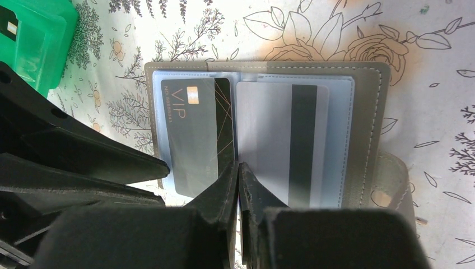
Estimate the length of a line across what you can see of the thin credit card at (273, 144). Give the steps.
Physical size ≈ 5.0 cm
Opposite edges: (237, 142), (324, 147)
Apparent size = √((324 − 237)² + (147 − 142)²) = 87 px
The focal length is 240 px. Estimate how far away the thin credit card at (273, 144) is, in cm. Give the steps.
Depth = focal length × physical size ÷ apparent size = 240 × 5.0 ÷ 87 = 13.8 cm
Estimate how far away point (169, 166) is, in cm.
18.3
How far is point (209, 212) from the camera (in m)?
0.07
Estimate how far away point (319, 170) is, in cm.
13.0
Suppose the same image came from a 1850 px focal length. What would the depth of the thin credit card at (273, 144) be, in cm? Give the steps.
Depth = focal length × physical size ÷ apparent size = 1850 × 5.0 ÷ 87 = 106.3 cm
